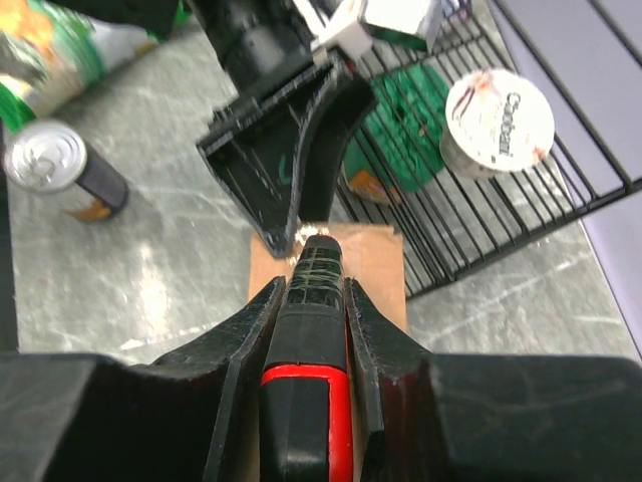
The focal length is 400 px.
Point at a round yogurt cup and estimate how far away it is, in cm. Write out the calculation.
Pixel: (500, 125)
Opposite edges: (445, 124), (554, 124)
Apparent size = 554 − 445 = 109 px
Physical size ≈ 9.5 cm
Distance from the camera = focal length × physical size ÷ apparent size = 400 × 9.5 ÷ 109 = 34.9 cm
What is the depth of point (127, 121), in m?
0.505
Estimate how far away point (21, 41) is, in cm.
41.3
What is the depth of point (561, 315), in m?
0.497
